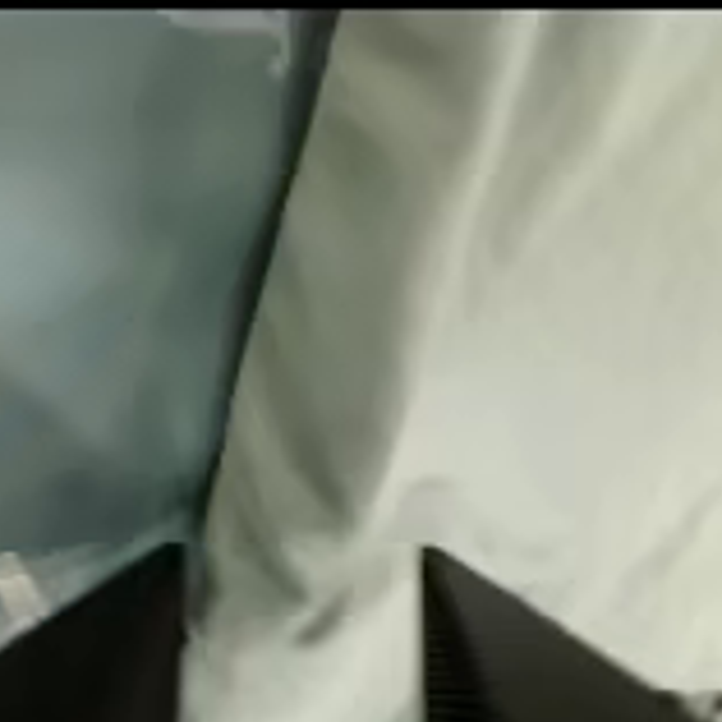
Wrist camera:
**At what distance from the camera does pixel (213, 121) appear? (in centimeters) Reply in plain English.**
The picture puts pixel (213, 121) at a depth of 13.0 cm.

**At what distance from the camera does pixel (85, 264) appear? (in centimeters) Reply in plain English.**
The picture puts pixel (85, 264) at a depth of 12.9 cm.

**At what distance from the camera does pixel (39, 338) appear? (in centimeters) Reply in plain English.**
The picture puts pixel (39, 338) at a depth of 13.0 cm.

